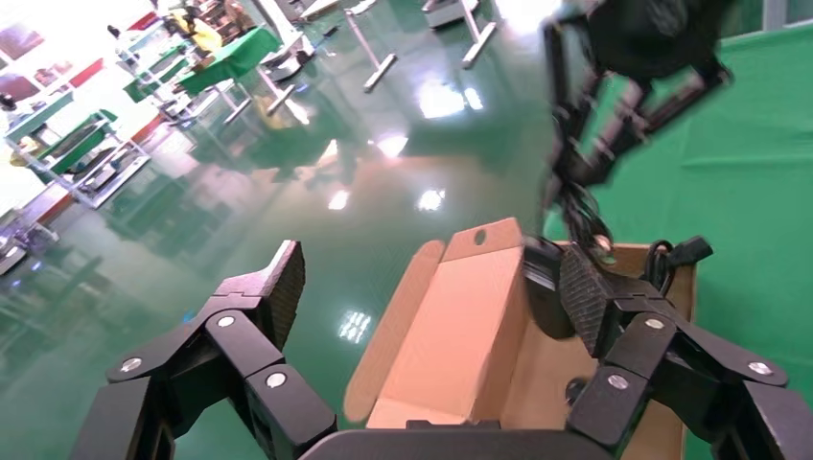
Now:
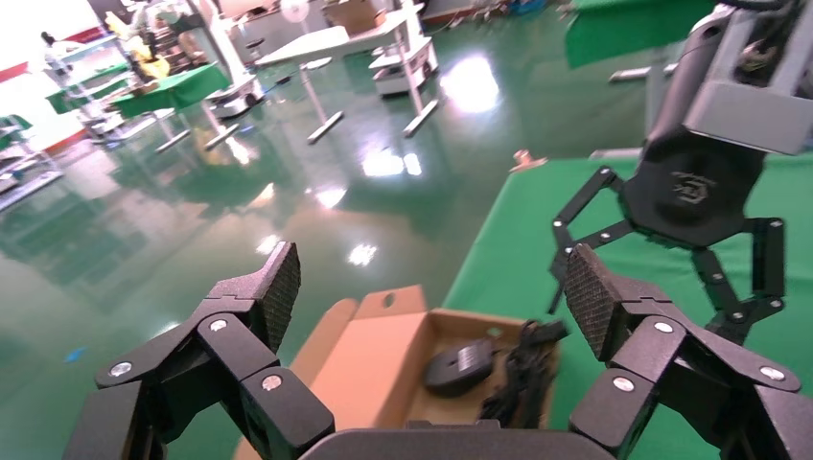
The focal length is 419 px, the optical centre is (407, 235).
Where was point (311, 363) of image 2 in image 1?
[405, 309]
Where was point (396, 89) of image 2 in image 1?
[448, 18]
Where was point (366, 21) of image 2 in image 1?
out of view
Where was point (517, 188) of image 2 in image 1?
[610, 97]
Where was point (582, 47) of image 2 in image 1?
out of view
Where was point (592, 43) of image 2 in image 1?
out of view
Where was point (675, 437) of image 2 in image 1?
out of view
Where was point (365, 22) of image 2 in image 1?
out of view
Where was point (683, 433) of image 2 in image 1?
out of view
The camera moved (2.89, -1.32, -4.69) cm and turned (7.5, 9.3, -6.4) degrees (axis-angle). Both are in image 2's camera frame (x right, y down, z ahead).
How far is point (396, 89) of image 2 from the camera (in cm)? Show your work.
In image 1: (448, 18)
Lens distortion: small
Without the rotation = (448, 18) rotated by (-7.5, -9.3, 6.4) degrees = (399, 86)
Shift in x = 399 - 396 = 3 px, too small to triangulate
Estimated depth ~ 402.5 cm
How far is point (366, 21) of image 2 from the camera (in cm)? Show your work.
In image 1: out of view, so can't triangulate
Estimated depth ~ 294.9 cm
